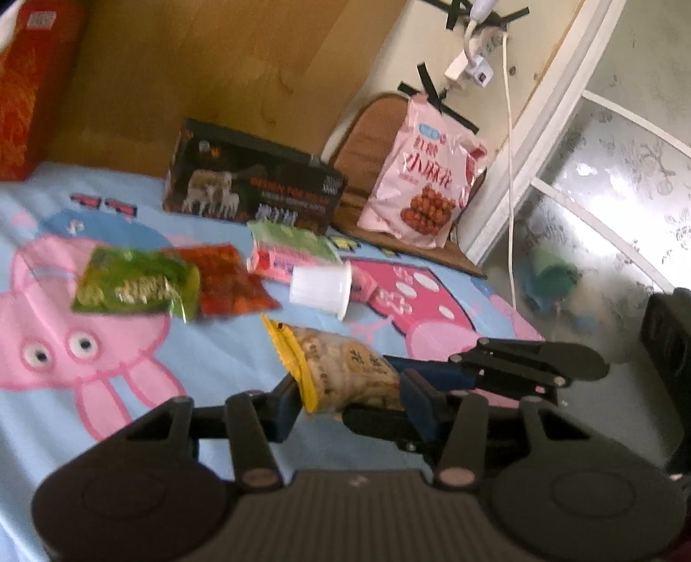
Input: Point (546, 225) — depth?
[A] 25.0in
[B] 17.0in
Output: A
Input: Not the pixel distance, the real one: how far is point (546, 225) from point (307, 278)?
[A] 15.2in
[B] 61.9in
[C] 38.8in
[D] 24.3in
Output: D
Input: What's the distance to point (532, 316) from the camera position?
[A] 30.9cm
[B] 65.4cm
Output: B
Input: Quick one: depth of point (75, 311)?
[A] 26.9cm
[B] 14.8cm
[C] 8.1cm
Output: B
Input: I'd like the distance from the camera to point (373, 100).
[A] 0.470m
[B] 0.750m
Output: A
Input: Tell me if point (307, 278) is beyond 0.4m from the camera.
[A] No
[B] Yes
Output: A
